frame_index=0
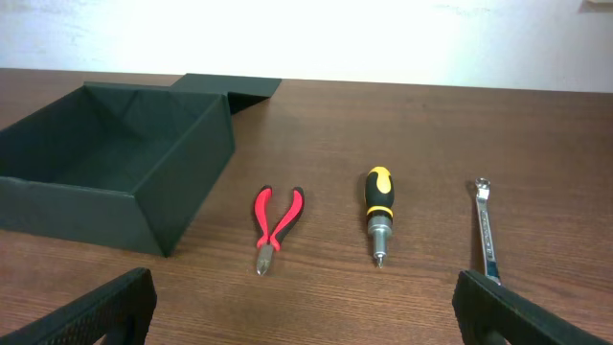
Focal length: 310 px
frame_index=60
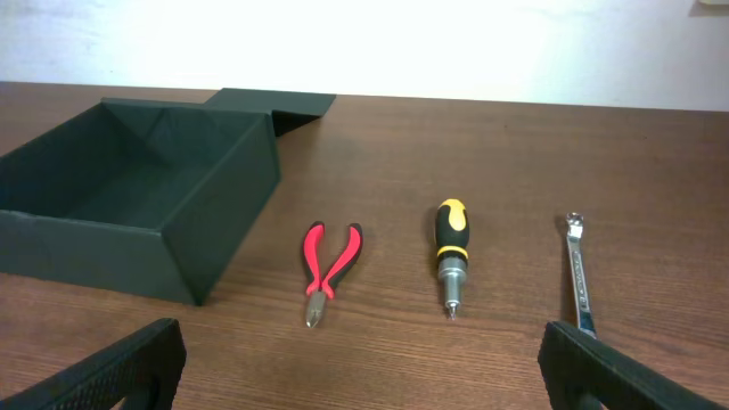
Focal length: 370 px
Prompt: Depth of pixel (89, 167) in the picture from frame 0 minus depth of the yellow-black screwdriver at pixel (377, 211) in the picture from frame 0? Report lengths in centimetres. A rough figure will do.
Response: 10cm

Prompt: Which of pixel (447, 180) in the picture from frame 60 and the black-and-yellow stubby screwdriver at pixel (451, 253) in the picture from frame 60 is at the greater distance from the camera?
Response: pixel (447, 180) in the picture from frame 60

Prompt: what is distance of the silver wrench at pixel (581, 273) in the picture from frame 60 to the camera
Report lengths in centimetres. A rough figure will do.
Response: 30cm

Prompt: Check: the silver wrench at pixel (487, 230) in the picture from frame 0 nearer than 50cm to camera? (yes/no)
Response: yes

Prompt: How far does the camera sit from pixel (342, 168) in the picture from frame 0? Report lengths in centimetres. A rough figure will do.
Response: 39cm

